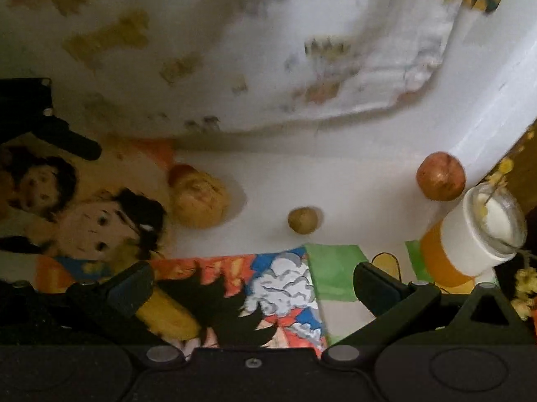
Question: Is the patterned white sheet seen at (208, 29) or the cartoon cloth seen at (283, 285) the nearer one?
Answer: The patterned white sheet is the nearer one.

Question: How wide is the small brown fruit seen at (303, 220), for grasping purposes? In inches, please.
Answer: Looks like 1.2 in.

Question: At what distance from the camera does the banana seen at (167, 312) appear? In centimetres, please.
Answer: I'd say 22.7 cm.

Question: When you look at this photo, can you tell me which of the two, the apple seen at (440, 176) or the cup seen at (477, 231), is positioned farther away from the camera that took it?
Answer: It would be the apple.

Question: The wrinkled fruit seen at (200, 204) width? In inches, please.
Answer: Something like 2.1 in.

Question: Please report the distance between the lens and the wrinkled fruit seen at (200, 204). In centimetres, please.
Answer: Looks like 26.6 cm.

